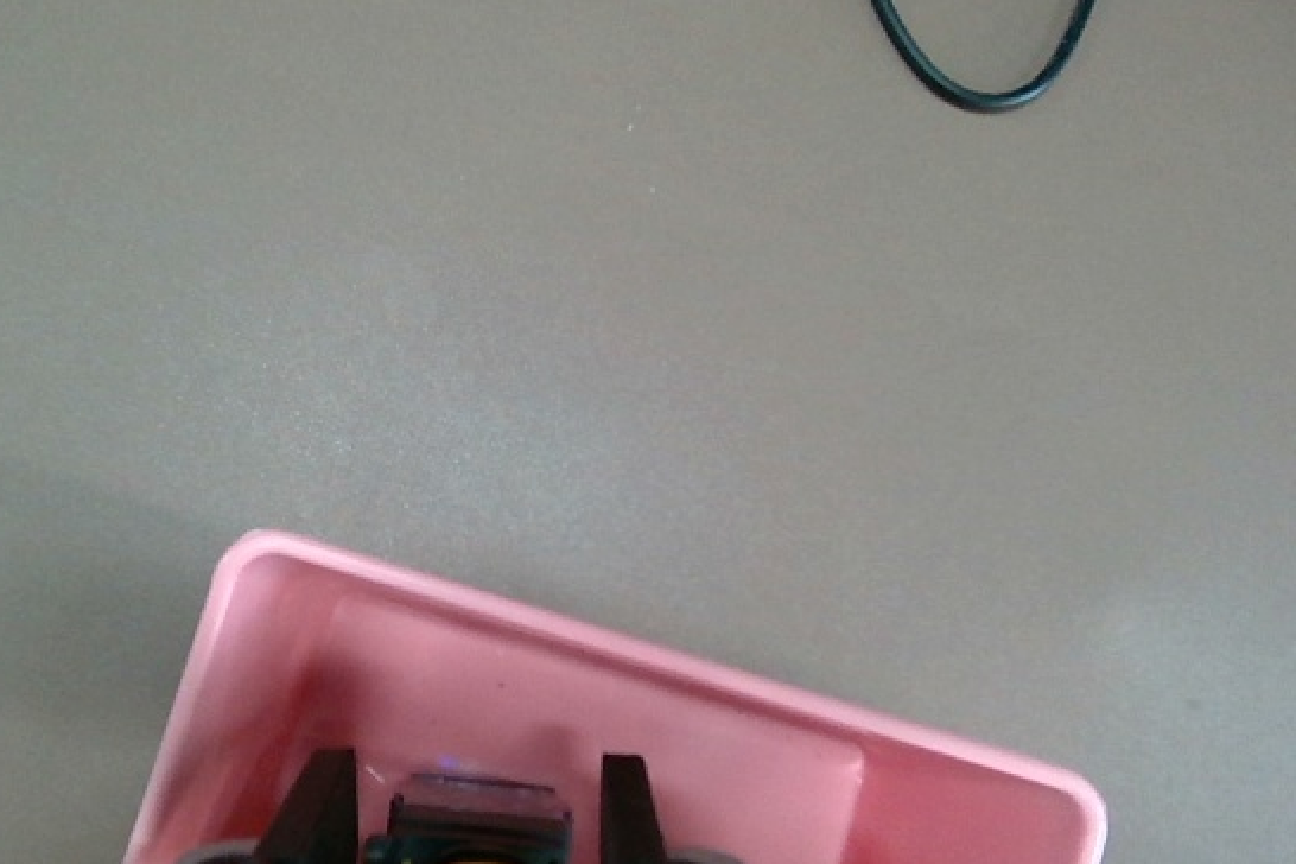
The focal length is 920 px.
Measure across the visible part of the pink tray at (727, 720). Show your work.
Real size ≈ 14.6 cm
Opposite edges: (170, 717), (1105, 832)
Size in pixels = √((1105 - 170)² + (832 - 717)²) = 942 px
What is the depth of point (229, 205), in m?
0.216
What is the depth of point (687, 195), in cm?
22.4
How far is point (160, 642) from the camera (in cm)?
20.5
